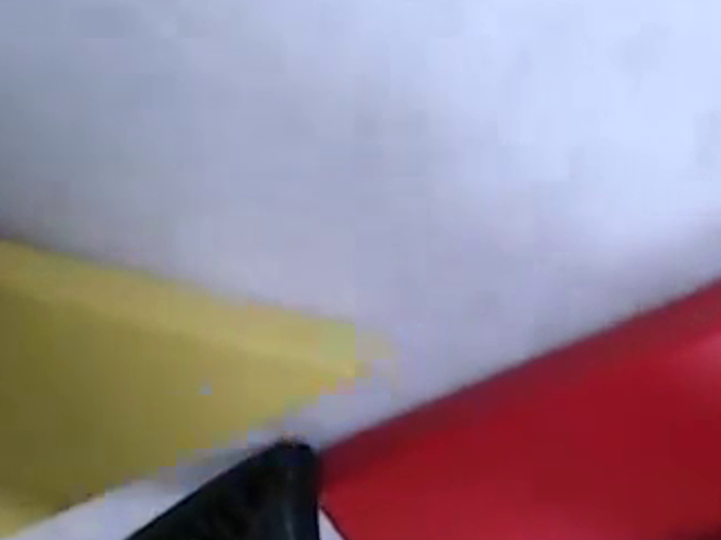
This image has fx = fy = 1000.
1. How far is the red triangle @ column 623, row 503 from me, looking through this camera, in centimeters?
It's about 12.4 centimeters away.
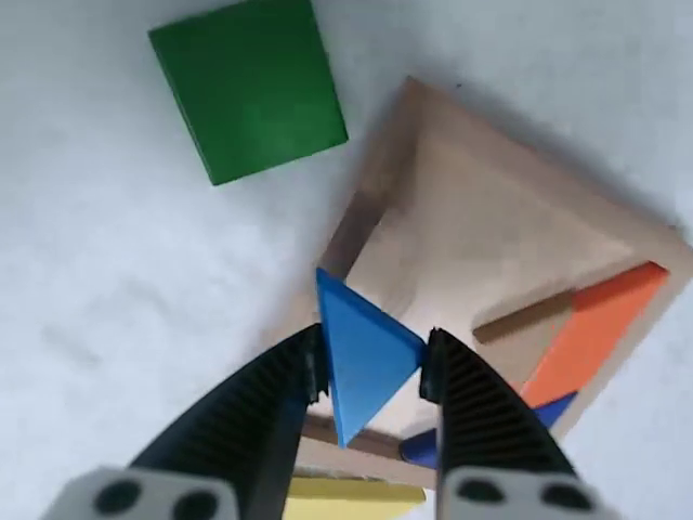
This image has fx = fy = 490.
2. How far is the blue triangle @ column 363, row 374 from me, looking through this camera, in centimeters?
It's about 11.1 centimeters away.
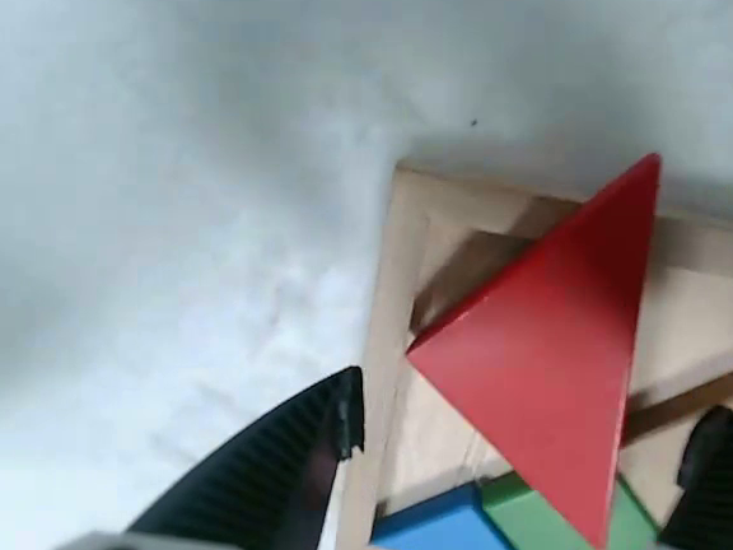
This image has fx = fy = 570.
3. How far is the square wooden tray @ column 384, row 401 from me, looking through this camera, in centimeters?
It's about 14.1 centimeters away.
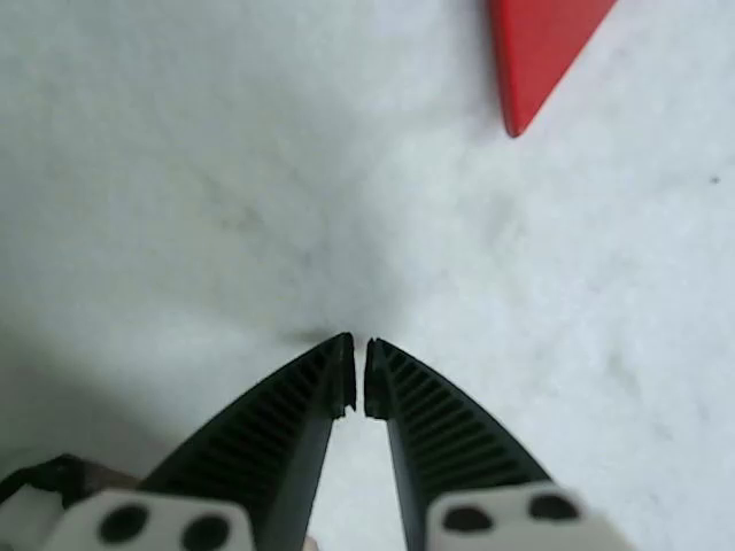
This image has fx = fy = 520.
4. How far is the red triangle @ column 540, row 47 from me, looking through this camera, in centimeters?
It's about 9.5 centimeters away.
